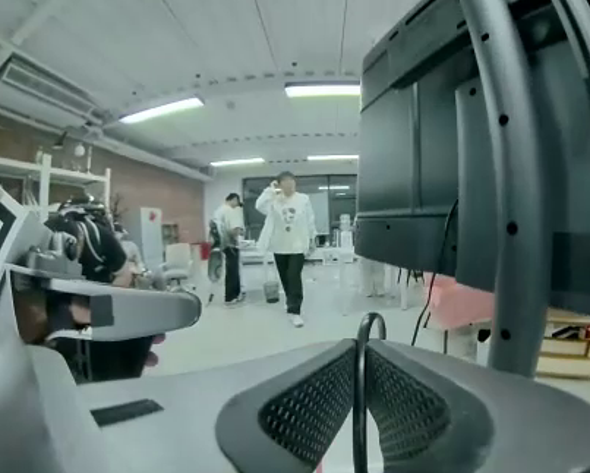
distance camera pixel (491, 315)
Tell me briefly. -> The depth is 1.22 m.
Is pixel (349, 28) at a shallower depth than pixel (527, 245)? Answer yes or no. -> no
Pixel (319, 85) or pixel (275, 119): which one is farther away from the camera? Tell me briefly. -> pixel (275, 119)
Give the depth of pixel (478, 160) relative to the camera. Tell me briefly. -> Roughly 0.22 m.
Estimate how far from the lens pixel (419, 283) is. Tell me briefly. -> I'd estimate 3.34 m.
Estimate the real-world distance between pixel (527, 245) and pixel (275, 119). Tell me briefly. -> Close to 4.06 m.
